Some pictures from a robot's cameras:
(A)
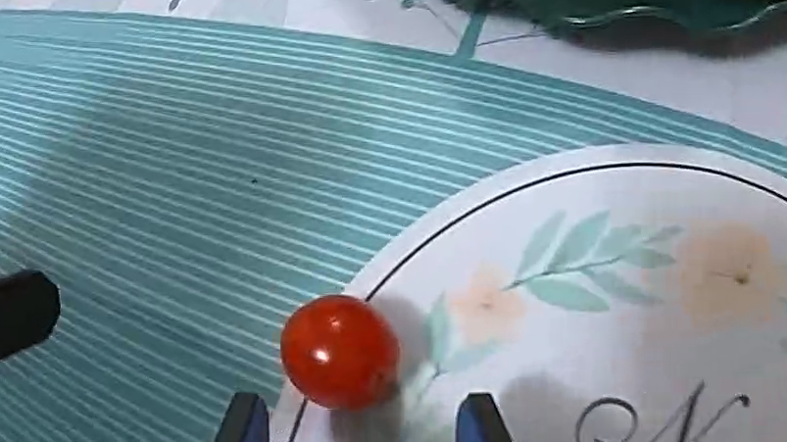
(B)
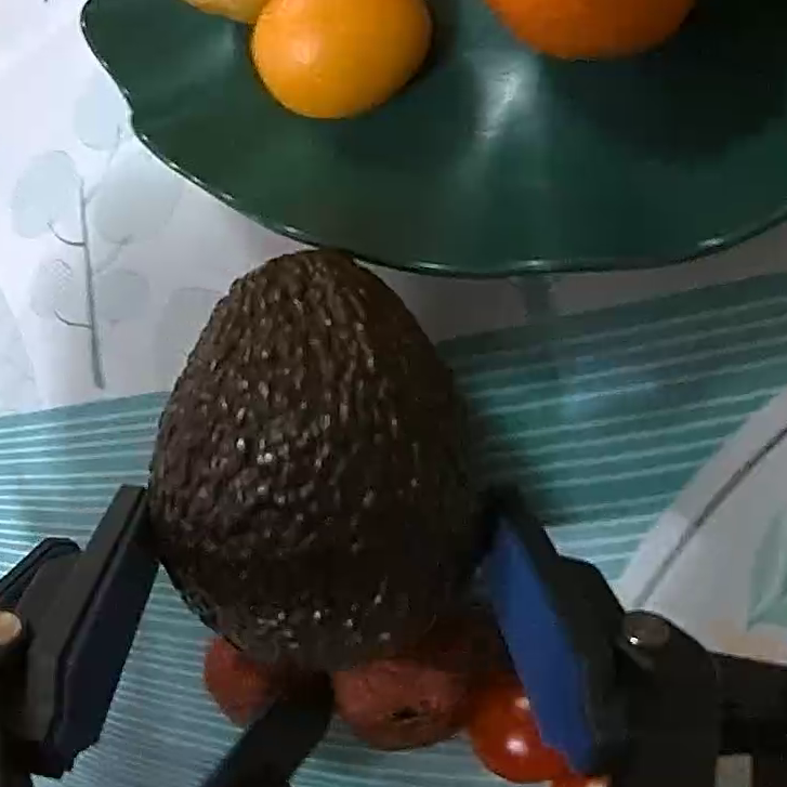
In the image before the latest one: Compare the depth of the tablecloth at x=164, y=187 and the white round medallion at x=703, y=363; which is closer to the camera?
the white round medallion
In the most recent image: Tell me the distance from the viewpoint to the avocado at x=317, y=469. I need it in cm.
approx. 9.2 cm
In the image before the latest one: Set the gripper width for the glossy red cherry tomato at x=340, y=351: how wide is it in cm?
approx. 2.8 cm
